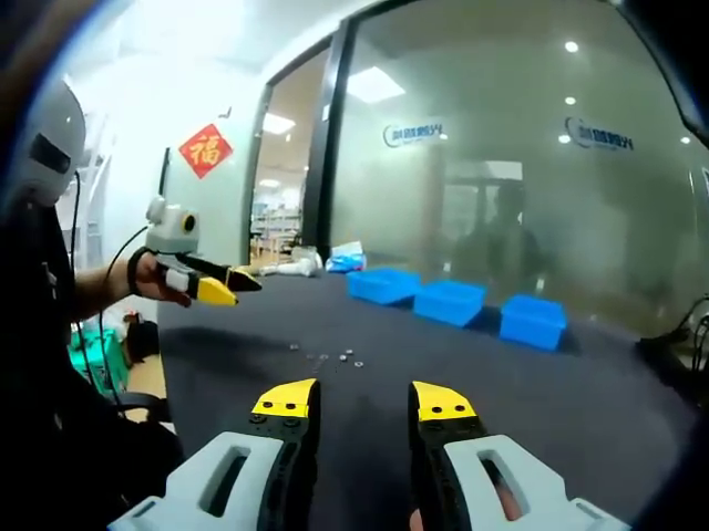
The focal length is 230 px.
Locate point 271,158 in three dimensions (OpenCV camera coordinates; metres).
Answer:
(-0.676, -0.830, 1.458)

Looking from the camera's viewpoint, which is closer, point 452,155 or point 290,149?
point 452,155

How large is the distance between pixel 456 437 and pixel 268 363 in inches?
9.16

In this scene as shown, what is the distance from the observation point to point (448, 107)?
604 millimetres

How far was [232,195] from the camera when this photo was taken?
1.504 metres

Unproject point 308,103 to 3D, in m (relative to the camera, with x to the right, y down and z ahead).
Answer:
(-0.361, -1.080, 1.172)

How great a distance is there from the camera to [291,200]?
1350 mm

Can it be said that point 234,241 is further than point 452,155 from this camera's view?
Yes

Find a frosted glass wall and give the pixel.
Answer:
[499, 165]

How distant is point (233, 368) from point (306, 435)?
205mm

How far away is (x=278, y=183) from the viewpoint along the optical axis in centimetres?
142.0

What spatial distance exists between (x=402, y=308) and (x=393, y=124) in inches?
26.92

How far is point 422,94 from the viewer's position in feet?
2.138

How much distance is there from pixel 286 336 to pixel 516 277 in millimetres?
580

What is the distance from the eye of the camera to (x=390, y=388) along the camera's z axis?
0.715ft

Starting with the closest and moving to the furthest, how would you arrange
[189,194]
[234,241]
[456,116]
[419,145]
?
[456,116] → [419,145] → [189,194] → [234,241]

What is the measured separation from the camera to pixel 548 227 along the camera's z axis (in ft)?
1.544

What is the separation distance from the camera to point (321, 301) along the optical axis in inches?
19.59
